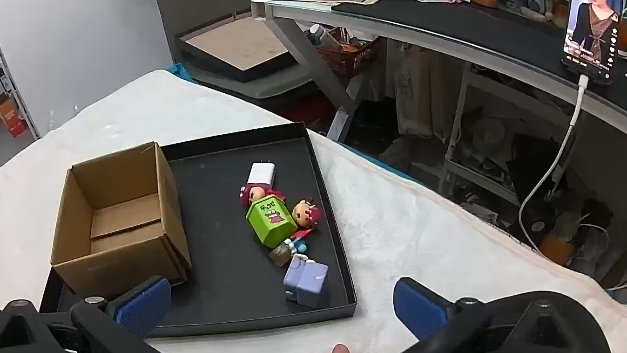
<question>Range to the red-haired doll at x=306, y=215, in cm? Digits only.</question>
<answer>44.9</answer>
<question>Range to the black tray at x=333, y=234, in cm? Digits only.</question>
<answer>45.4</answer>
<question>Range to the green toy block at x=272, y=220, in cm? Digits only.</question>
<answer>43.1</answer>
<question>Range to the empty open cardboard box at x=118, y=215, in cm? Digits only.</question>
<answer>51.0</answer>
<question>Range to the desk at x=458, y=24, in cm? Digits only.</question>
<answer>40.9</answer>
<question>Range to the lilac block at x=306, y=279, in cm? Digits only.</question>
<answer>37.3</answer>
